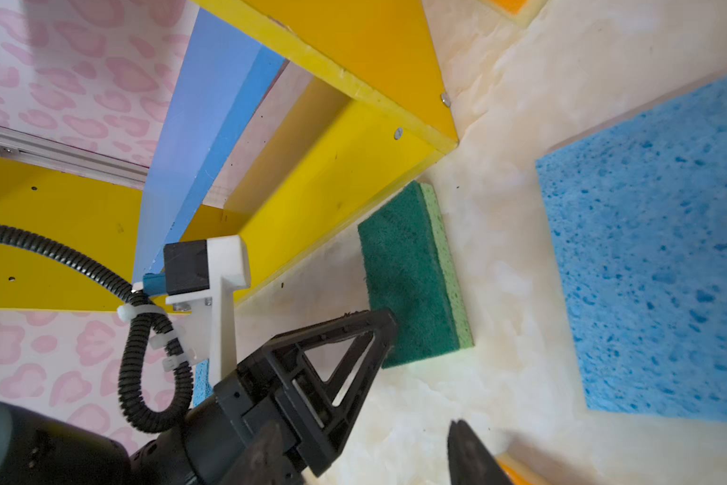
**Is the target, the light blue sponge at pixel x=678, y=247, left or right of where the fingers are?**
right

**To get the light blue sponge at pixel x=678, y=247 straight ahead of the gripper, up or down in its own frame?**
up

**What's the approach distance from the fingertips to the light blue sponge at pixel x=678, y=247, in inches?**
2.1

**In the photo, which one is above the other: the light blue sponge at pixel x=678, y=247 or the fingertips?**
the light blue sponge at pixel x=678, y=247

